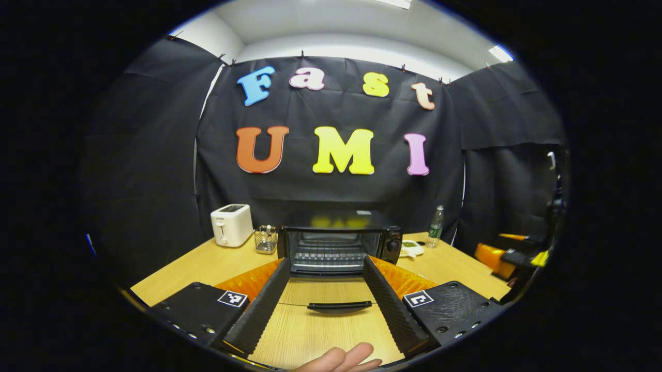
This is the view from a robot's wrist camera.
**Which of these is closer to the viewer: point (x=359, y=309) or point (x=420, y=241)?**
Point (x=359, y=309)

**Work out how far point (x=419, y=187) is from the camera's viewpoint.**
Approx. 88.2 centimetres

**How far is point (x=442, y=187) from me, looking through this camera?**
Approx. 88.9 centimetres

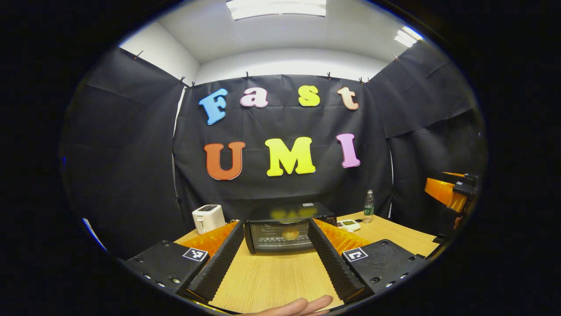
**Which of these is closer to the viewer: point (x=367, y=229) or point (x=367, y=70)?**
Point (x=367, y=229)

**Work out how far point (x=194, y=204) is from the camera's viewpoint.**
Approx. 86.8 centimetres

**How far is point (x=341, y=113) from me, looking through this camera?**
Approx. 100.1 centimetres

